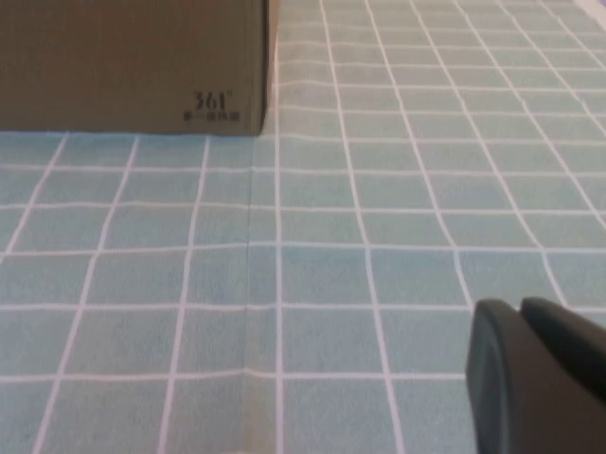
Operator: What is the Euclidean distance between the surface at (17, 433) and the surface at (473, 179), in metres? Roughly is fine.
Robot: The direct distance between the surface at (17, 433) and the surface at (473, 179) works out to 0.30 metres.
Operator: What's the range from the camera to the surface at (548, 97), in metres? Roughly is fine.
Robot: In this image, the depth of the surface at (548, 97) is roughly 0.47 metres.
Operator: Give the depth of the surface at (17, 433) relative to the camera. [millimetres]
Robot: The distance from the camera to the surface at (17, 433) is 233 millimetres.
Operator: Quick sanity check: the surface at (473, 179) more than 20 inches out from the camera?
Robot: No.
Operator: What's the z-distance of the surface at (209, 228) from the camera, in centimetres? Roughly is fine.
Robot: Along the camera's viewing axis, the surface at (209, 228) is 33 centimetres out.
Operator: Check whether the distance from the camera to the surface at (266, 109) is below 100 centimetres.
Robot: Yes.
